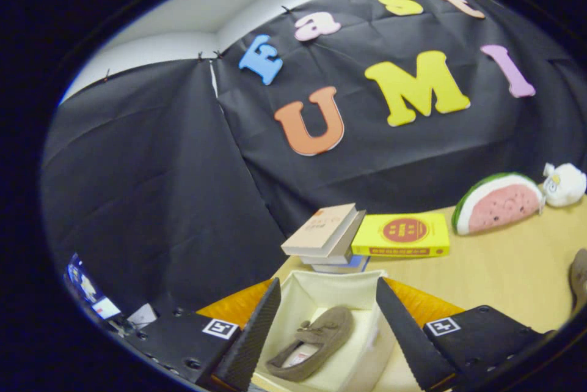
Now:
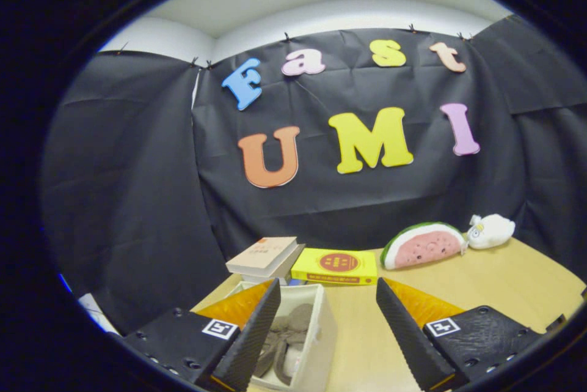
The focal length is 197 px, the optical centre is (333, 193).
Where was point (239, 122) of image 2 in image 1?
[269, 95]
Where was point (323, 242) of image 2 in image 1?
[386, 206]
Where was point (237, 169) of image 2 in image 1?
[280, 142]
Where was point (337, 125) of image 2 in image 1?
[376, 76]
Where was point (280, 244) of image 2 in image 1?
[337, 215]
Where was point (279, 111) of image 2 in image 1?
[308, 75]
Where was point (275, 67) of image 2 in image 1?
[287, 37]
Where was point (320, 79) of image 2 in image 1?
[341, 36]
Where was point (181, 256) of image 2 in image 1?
[238, 242]
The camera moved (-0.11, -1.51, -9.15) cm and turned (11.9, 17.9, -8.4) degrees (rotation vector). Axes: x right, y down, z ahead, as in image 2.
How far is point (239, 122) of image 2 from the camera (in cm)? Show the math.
In image 1: (269, 95)
Lens distortion: too large to triangulate
Depth ≈ 90.5 cm
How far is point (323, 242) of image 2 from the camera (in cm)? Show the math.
In image 1: (386, 206)
Lens distortion: too large to triangulate
Depth ≈ 92.6 cm
